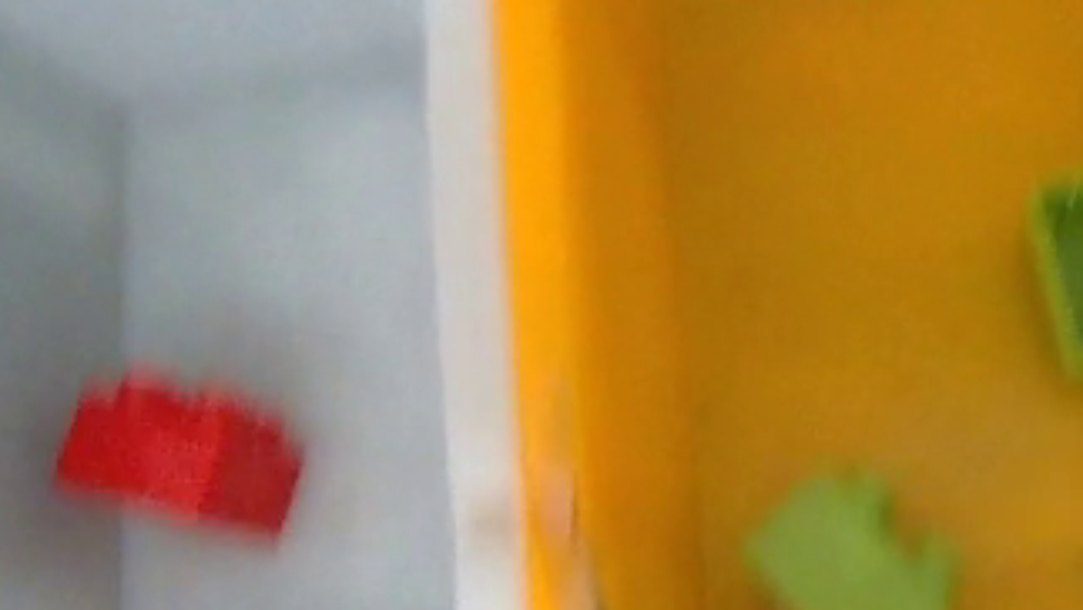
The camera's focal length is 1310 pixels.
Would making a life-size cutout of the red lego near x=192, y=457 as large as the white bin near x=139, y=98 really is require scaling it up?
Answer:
yes
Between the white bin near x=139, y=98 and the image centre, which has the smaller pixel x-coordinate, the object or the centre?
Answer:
the object
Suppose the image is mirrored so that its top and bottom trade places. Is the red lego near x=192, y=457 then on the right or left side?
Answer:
left
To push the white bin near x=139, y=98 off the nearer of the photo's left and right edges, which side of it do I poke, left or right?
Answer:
right
